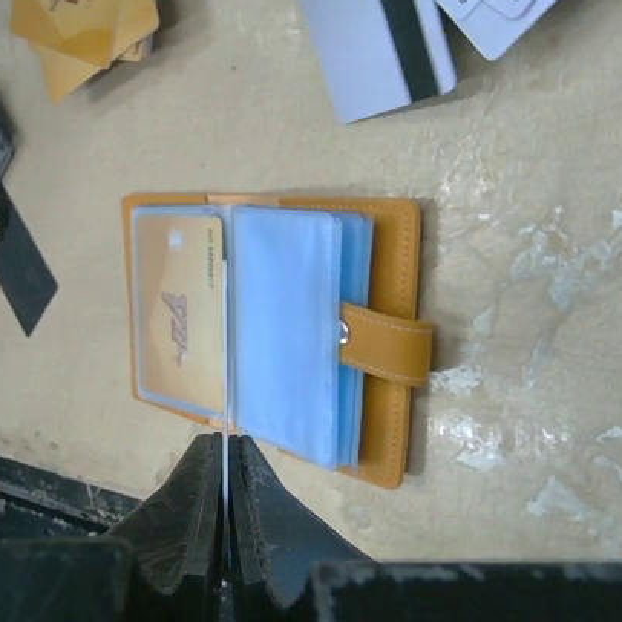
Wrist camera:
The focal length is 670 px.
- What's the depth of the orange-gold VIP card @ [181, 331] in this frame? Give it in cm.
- 30.3 centimetres
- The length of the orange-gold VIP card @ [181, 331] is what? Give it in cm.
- 9.2 centimetres
